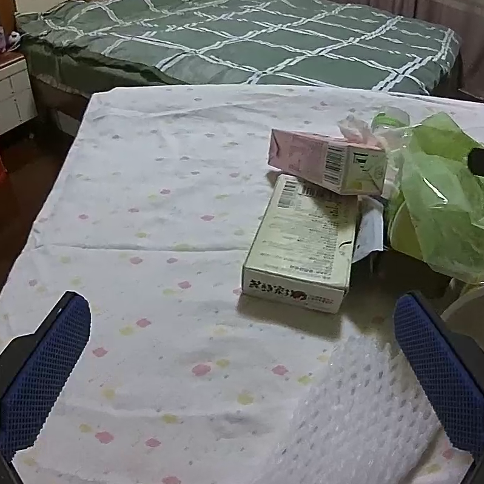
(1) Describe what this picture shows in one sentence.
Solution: A gripper's two blue fingers reach over a white cloth with pink and yellow spots, where two small cartons, a green plastic bag and some white foam netting lie, with a green-covered bed behind.
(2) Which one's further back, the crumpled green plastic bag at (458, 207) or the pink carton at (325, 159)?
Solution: For the crumpled green plastic bag at (458, 207) versus the pink carton at (325, 159), the deeper object is the pink carton.
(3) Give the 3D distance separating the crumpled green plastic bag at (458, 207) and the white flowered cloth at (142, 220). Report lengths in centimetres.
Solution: From the crumpled green plastic bag at (458, 207) to the white flowered cloth at (142, 220) it is 25.6 centimetres.
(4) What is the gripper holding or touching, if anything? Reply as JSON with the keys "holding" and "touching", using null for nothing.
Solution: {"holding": null, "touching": null}
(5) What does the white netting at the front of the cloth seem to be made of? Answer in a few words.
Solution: Soft plastic foam
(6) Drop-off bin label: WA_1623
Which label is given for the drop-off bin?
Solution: The drop-off bin's label is WA_1623.
